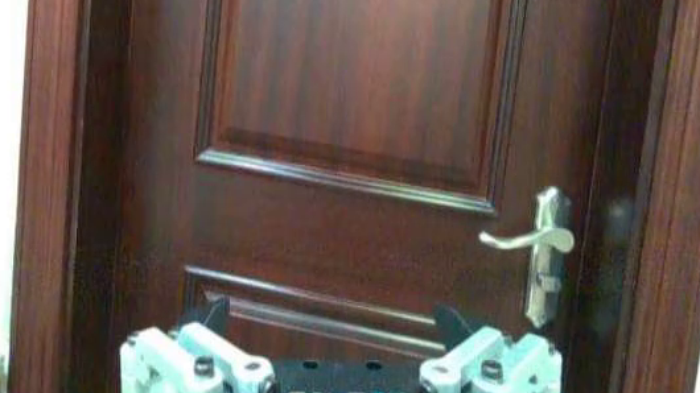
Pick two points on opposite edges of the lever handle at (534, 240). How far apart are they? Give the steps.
Actual size ≈ 11.5 cm
Edge pixels: (480, 240), (573, 240)
Size in pixels = 573 - 480 = 93 px
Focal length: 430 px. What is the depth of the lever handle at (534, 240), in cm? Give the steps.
Distance = focal length * actual size / size in pixels = 430 * 11.5 / 93 = 53.2 cm
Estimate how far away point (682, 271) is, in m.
0.457
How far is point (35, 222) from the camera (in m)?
0.542
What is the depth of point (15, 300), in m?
0.543
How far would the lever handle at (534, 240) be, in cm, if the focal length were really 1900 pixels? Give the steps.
Distance = focal length * actual size / size in pixels = 1900 * 11.5 / 93 = 234.9 cm
